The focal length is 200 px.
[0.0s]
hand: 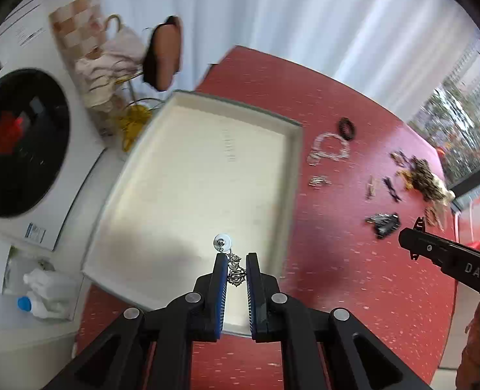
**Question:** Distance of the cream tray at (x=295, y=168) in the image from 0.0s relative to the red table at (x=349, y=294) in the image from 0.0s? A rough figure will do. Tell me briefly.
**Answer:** 19cm or so.

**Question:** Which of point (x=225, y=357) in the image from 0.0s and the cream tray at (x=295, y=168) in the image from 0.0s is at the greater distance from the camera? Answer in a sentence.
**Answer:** It would be the cream tray at (x=295, y=168) in the image from 0.0s.

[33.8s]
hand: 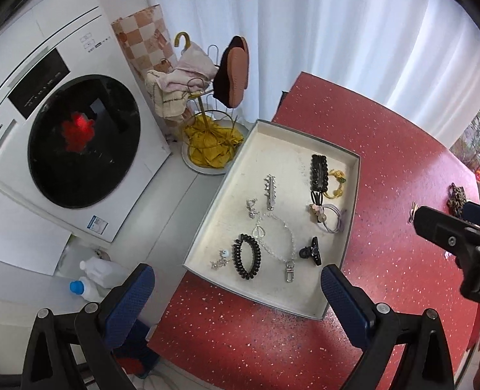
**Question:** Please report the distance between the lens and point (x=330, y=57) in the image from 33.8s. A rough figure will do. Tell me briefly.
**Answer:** Approximately 50cm.

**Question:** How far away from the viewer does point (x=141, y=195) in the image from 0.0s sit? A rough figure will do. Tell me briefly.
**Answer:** Depth: 23cm.

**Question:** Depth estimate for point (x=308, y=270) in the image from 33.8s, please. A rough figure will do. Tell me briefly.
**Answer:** Around 27cm.

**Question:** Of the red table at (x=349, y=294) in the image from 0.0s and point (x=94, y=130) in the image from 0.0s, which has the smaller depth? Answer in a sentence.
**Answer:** The red table at (x=349, y=294) in the image from 0.0s is nearer the lens.

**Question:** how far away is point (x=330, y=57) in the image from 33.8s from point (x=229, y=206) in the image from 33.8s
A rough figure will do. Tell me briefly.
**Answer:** Just about 60cm.

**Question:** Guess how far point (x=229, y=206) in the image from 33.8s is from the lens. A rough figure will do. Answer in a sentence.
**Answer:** The depth is 32cm.

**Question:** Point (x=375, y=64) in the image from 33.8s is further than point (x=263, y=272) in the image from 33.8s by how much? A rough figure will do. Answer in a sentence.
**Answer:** It's 15cm deeper.

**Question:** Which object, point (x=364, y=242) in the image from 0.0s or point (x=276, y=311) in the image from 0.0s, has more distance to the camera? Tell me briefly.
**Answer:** Looks like point (x=364, y=242) in the image from 0.0s.

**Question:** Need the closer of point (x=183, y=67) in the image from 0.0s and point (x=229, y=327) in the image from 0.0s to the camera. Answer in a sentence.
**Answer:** Pretty sure it's point (x=229, y=327) in the image from 0.0s.

